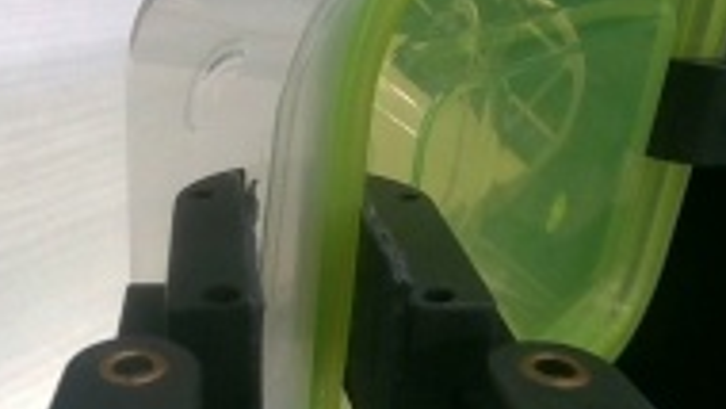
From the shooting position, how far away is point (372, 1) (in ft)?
0.317

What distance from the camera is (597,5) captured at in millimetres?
181

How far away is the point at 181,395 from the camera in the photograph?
0.068m

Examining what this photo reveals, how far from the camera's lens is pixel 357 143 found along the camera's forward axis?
0.097 meters

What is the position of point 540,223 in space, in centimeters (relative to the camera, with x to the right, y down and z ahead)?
(4.1, 0.5, 20.3)

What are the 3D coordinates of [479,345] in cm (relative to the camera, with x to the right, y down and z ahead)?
(1.1, 1.4, 8.2)

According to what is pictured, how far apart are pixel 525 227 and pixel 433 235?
0.107 meters

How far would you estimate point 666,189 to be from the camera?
226 mm

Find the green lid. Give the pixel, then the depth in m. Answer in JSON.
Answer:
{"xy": [521, 93], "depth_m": 0.178}

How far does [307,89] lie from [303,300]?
24mm

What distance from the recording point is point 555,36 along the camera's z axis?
0.579ft

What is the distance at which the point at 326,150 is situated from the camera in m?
0.095

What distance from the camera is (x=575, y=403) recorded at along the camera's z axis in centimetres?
7.3
